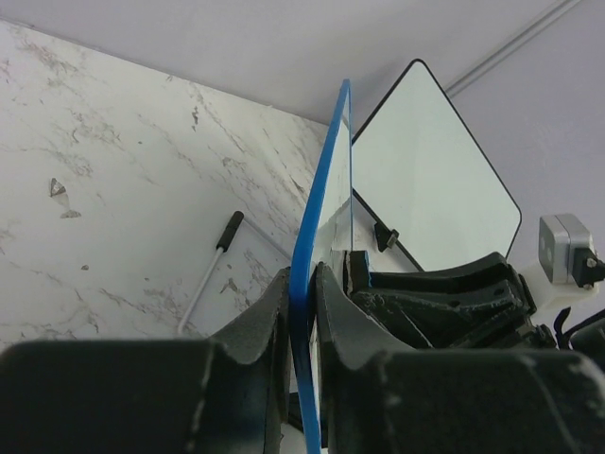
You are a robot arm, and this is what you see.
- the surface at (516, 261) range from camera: 86.9 cm
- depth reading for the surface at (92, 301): 21.8 cm
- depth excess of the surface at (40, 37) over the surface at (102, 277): 6.4 cm
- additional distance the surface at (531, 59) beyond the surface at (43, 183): 57.5 cm
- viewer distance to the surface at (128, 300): 23.6 cm
